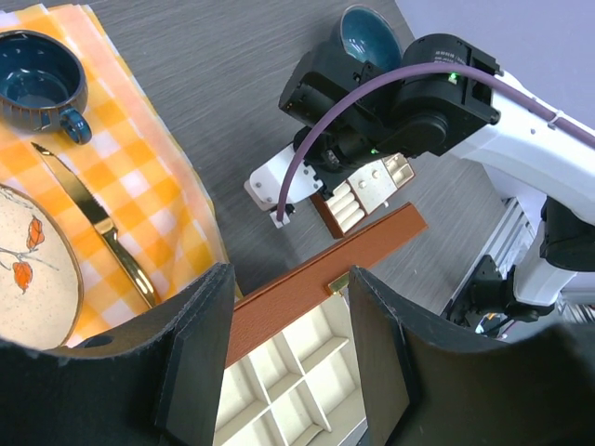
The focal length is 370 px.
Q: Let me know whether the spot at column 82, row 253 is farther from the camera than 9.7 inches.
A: yep
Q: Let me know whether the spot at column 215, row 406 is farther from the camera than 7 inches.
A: nope
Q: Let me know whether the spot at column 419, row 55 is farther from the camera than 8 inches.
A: yep
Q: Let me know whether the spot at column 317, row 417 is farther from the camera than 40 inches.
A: nope
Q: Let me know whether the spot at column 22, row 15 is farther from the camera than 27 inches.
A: nope
